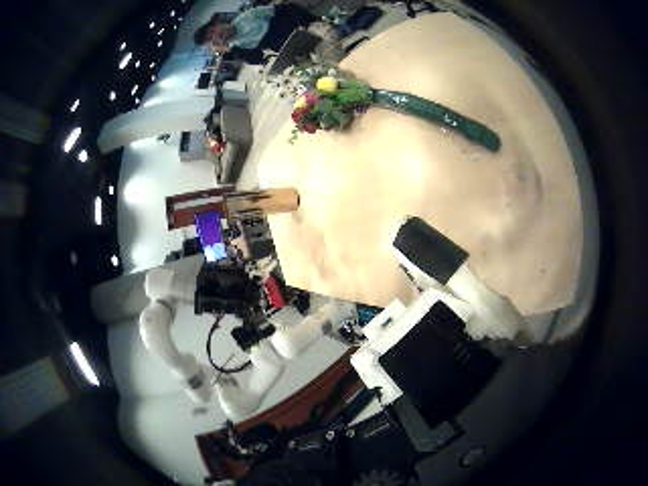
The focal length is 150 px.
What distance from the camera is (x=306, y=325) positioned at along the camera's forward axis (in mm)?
485

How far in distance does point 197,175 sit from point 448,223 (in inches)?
188.83

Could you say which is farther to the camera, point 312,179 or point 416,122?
point 312,179

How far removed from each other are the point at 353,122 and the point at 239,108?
126.68 inches

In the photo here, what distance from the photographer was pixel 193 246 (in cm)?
267.3

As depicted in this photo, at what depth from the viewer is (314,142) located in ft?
1.548

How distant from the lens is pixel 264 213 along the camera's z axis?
1.788ft

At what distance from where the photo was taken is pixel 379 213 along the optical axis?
1.218 feet

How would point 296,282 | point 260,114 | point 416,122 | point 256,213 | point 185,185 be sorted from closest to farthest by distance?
point 416,122 → point 256,213 → point 296,282 → point 260,114 → point 185,185

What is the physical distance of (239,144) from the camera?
2352 mm

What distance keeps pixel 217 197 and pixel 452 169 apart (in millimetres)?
4532

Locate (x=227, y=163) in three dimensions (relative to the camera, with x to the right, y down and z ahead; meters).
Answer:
(-1.838, -1.540, 2.595)

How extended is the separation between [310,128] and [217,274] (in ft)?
1.377

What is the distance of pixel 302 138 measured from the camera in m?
0.510

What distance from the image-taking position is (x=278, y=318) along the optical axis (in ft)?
7.134

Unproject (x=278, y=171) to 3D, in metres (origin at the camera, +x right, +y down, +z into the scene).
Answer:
(-0.196, -0.329, 0.686)

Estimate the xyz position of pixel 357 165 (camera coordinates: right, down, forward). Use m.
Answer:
(0.103, -0.201, 0.382)

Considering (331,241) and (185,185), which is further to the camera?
(185,185)

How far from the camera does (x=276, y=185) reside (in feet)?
2.391

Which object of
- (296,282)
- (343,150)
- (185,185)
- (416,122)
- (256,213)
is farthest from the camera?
(185,185)

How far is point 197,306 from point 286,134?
68.5 cm

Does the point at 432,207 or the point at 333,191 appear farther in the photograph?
the point at 333,191

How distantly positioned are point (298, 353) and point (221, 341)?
1.966 metres
